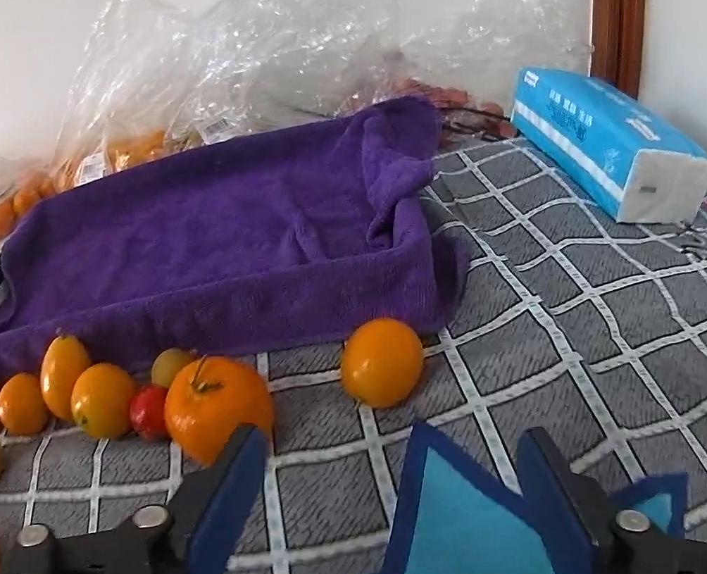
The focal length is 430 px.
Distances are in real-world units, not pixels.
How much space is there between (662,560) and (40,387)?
256 millimetres

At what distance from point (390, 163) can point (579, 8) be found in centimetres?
44.6

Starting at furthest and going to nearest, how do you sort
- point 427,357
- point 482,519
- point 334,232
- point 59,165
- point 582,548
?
point 59,165 > point 334,232 > point 427,357 > point 482,519 > point 582,548

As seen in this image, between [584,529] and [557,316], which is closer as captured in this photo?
[584,529]

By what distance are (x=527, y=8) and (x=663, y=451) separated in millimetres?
428

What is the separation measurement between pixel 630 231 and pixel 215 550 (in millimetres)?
266

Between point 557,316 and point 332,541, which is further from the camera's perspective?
point 557,316

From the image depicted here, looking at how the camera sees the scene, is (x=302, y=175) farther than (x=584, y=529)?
Yes

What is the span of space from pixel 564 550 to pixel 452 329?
130mm

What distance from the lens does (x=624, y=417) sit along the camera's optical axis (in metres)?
0.13

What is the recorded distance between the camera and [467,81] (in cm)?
40.3

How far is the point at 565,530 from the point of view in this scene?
2.75 inches

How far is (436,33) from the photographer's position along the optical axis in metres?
0.41

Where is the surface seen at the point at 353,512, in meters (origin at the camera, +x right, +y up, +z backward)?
(-0.001, -0.077, -0.135)

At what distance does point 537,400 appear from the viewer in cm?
15.2

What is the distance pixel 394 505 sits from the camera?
0.440 feet

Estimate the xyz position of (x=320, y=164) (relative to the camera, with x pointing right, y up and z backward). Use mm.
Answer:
(-27, 98, -339)

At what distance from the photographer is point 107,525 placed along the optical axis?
13.7 centimetres

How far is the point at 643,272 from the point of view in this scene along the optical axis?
191mm

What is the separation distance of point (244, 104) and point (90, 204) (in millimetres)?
167

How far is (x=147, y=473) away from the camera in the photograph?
0.16 m

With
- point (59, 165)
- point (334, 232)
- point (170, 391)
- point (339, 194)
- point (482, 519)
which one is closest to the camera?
point (482, 519)

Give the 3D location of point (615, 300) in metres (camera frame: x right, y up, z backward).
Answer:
(0.124, -0.005, -0.180)
